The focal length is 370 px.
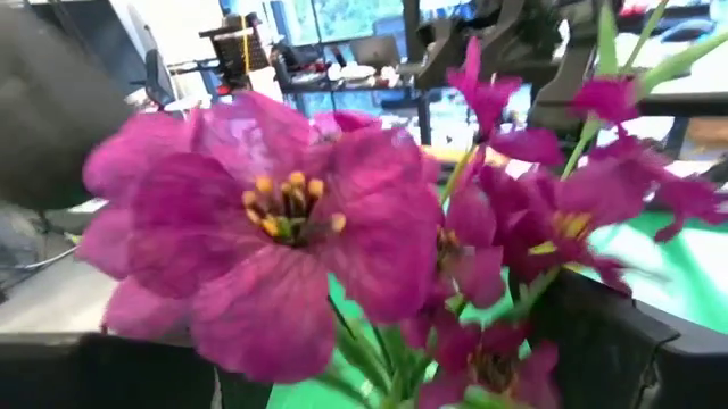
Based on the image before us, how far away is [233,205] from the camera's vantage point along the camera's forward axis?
0.07m

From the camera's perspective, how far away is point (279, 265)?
0.07 meters

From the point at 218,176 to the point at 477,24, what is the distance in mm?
342

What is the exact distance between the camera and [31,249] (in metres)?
2.46

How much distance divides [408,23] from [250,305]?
1.08 m

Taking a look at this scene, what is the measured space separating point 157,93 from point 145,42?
522 millimetres

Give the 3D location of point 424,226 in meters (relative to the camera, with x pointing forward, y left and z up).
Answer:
(0.073, -0.011, -0.004)

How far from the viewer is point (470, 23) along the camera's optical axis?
34.4cm

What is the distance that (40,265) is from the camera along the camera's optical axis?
2494 mm

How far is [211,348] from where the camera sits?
6.1cm

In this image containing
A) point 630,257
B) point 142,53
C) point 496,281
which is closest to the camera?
point 496,281

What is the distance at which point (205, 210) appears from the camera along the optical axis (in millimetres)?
73

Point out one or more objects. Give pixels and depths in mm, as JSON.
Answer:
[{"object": "blossoms", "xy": [284, 216], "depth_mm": 75}]

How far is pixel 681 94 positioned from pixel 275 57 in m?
2.09

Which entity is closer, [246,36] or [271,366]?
[271,366]

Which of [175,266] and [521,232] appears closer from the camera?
[175,266]

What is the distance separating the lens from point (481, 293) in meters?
0.09

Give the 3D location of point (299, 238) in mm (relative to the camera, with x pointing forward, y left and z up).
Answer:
(74, 14, -6)
